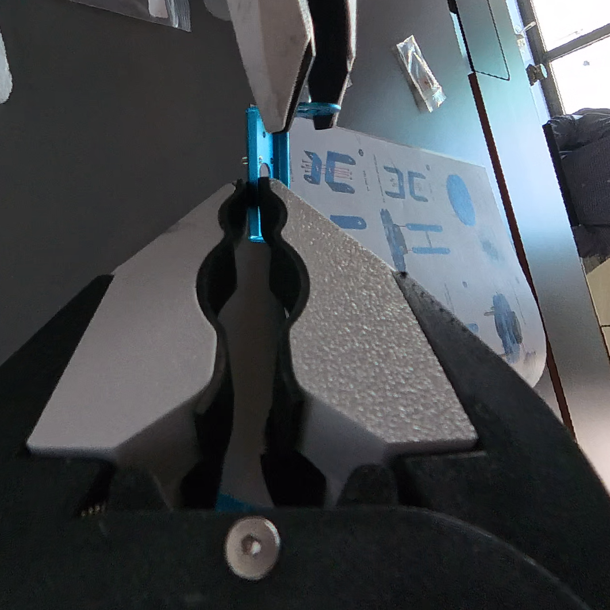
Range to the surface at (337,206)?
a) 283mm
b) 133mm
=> a)
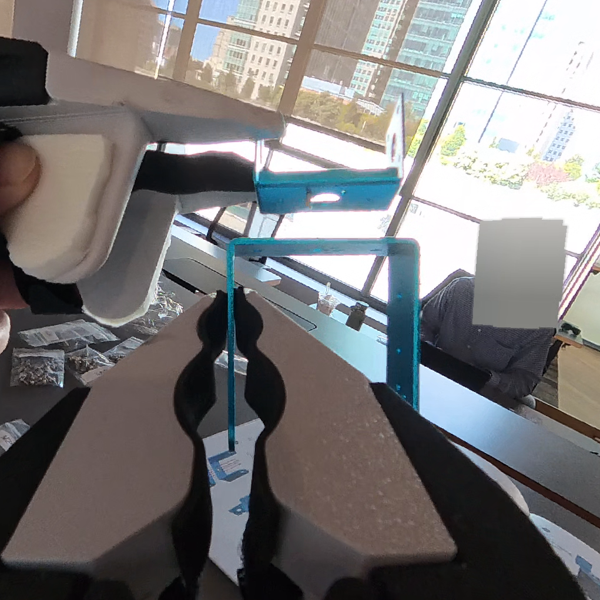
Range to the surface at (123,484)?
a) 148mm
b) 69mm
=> b)
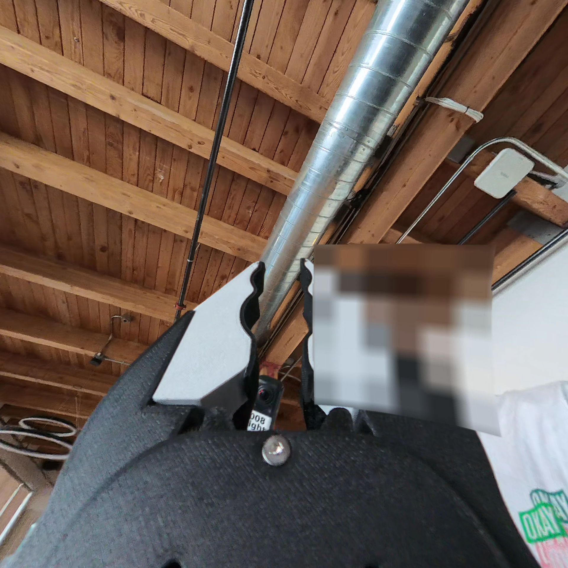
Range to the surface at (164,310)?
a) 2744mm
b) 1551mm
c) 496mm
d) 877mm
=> a)
